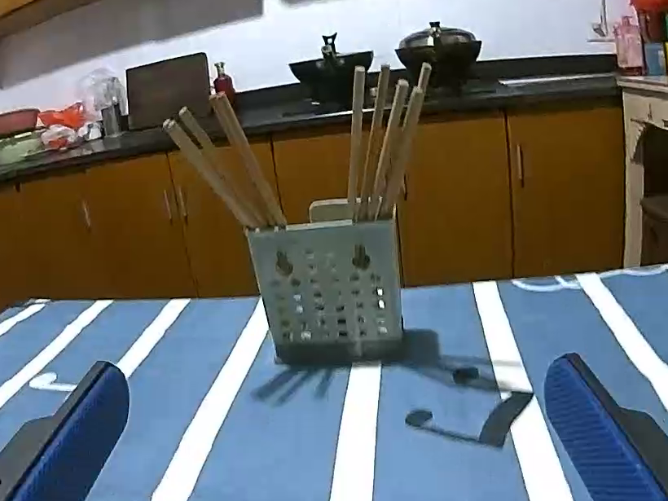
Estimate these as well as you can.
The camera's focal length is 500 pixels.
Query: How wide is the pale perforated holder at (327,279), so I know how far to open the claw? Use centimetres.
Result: 12.7
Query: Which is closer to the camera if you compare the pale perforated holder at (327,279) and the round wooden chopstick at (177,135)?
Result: round wooden chopstick
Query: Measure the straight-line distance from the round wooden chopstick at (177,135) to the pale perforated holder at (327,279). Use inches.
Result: 7.0
